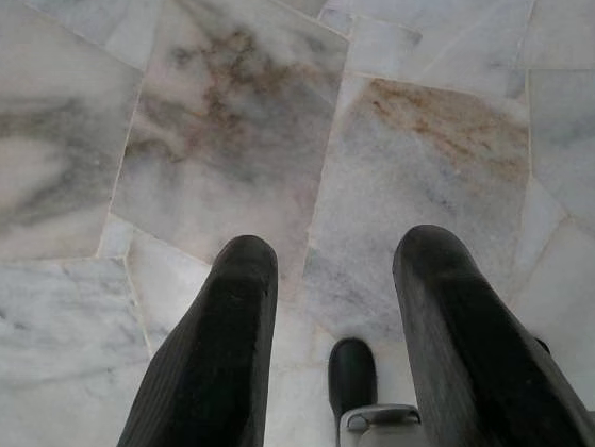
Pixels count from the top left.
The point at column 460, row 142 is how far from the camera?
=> roughly 674 mm
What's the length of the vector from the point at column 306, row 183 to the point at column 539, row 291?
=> roughly 393 mm
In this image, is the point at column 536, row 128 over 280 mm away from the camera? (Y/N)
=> Y
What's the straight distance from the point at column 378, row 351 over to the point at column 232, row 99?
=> roughly 454 mm
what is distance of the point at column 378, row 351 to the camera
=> roughly 647 mm
